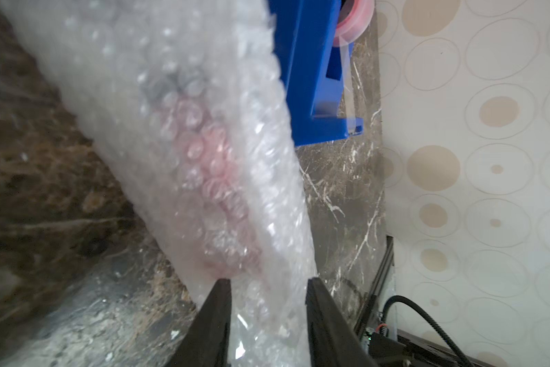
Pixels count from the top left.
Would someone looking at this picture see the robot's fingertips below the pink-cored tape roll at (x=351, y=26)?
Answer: yes
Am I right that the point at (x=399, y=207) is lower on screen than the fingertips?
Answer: no
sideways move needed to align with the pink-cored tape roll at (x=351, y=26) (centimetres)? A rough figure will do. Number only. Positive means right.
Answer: 6
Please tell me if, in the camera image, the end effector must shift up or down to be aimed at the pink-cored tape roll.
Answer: up
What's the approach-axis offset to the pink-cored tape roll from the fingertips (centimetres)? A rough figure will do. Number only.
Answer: 12
